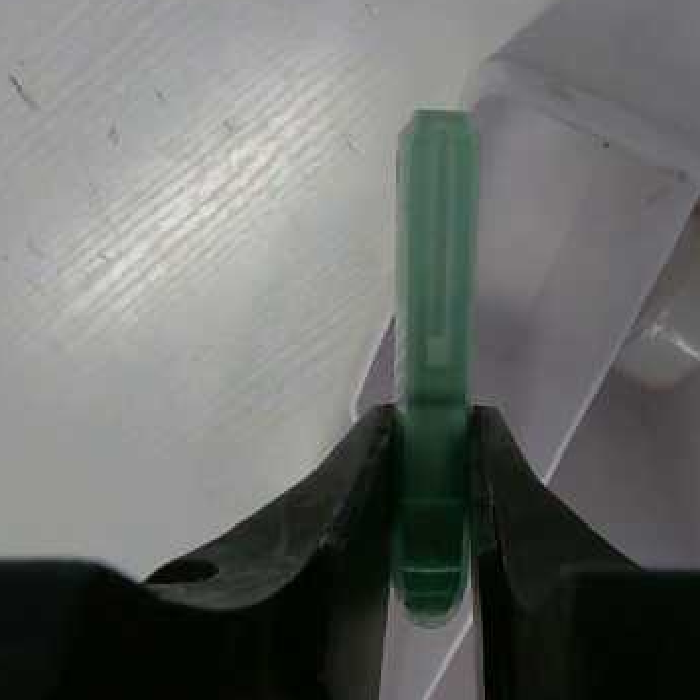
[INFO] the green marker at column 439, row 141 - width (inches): 0.5
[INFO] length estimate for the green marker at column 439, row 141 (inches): 3.3
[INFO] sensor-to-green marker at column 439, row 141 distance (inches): 4.6
